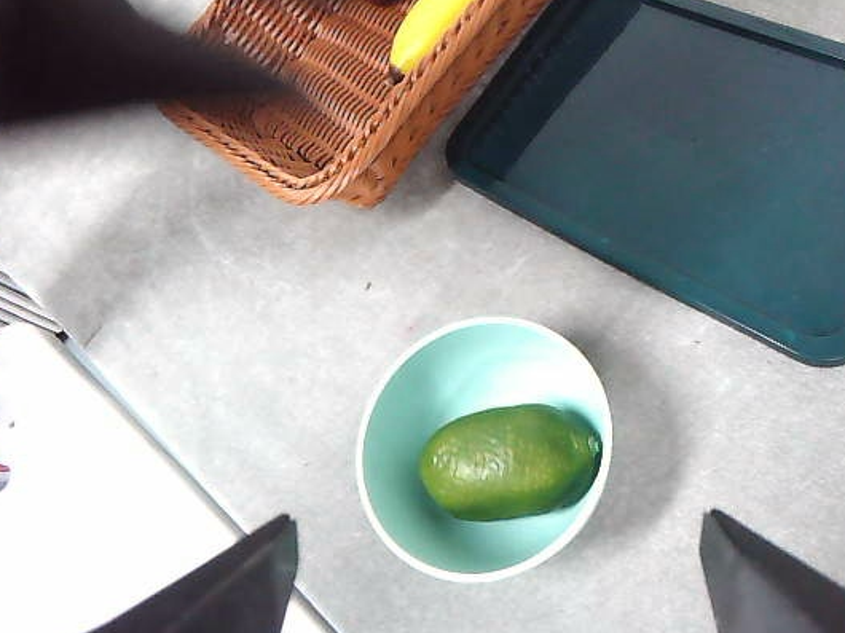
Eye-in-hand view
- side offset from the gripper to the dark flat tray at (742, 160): 0.127 meters to the right.
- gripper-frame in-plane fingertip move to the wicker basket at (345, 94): 0.104 meters to the left, 0.065 meters up.
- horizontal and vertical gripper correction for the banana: 0.037 meters to the left, 0.109 meters up.
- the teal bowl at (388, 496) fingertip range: 0.216 meters.
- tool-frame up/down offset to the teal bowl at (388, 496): 0.105 meters down.
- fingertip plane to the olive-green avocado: 0.173 meters.
